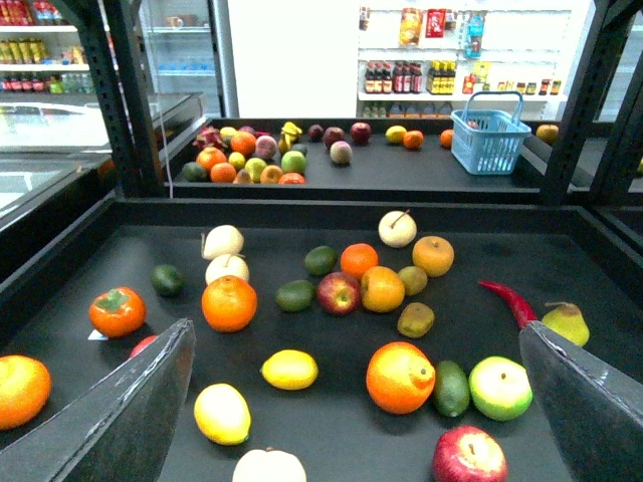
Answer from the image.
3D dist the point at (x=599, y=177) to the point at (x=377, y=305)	27.2 inches
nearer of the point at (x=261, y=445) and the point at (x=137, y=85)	the point at (x=261, y=445)
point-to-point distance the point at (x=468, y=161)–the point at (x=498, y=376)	39.2 inches
